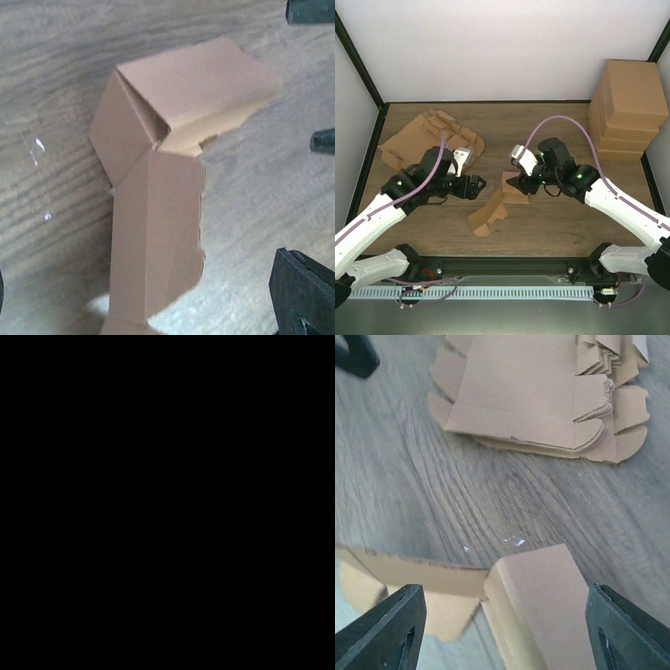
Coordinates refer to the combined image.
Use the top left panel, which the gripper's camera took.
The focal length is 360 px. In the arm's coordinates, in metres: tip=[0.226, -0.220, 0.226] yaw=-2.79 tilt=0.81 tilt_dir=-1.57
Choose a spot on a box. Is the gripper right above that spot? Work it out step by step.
Box: pixel (186, 98)
Where the gripper would land: (46, 263)
Offset right in the picture ≈ 0.062 m
Offset up in the picture ≈ 0.096 m
Picture right, in the arm's axes = (cos(yaw), sin(yaw)) = (cos(-2.79), sin(-2.79)) = (-0.939, -0.344)
Picture up, in the arm's axes = (-sin(yaw), cos(yaw)) = (0.344, -0.939)
Move = offset right × picture right + offset up × picture up = 0.062 × (-0.939, -0.344) + 0.096 × (0.344, -0.939) = (-0.025, -0.111) m
Goal = tip + move = (0.226, -0.220) + (-0.025, -0.111) = (0.201, -0.331) m
Distance to move = √((-0.025)² + (-0.111)²) = 0.114 m
Lined up (within 0.02 m)? 0.114 ≥ 0.02, so no
